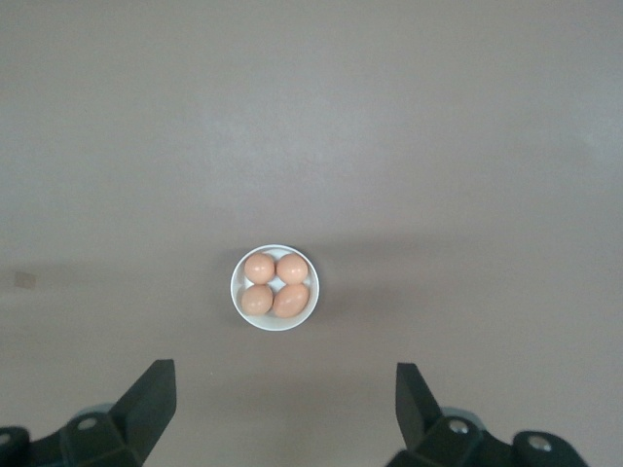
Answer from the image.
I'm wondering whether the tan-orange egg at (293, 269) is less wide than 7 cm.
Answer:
Yes.
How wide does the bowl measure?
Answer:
I'd put it at 12.0 cm.
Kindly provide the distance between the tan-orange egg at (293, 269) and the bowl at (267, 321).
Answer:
Just about 8.5 cm.
